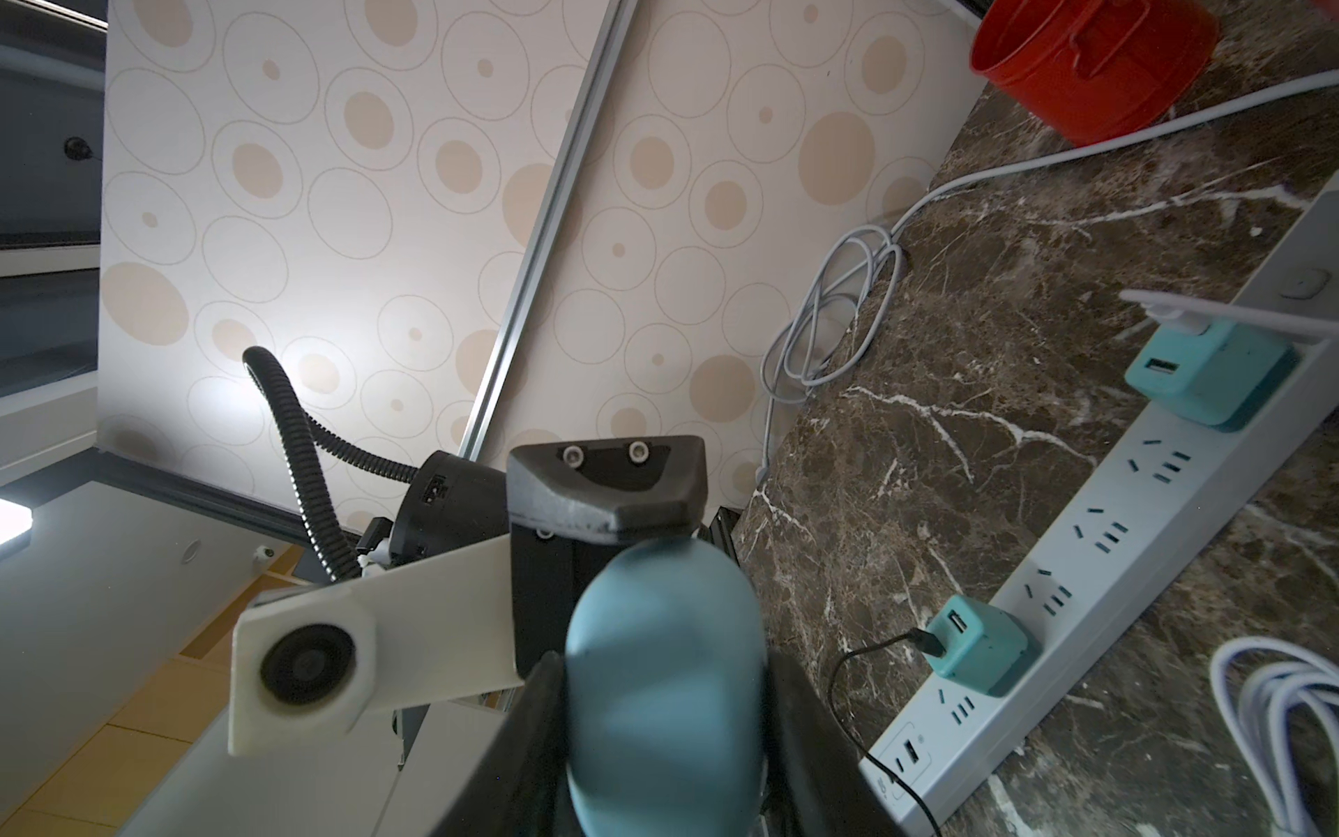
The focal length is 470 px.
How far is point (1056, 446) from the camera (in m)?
0.321
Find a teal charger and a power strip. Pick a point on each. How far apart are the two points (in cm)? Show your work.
Teal charger: pixel (992, 649), depth ≈ 24.9 cm
Power strip: pixel (1178, 475), depth ≈ 22.9 cm
Offset across the image ≈ 11.8 cm
Depth offset = 24.9 − 22.9 = 2.0 cm
Straight-line distance = √(offset across the image² + depth offset²) = √(11.8² + 2.0²) = 12.0 cm
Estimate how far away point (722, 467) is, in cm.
78.3
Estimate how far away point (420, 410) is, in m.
0.723
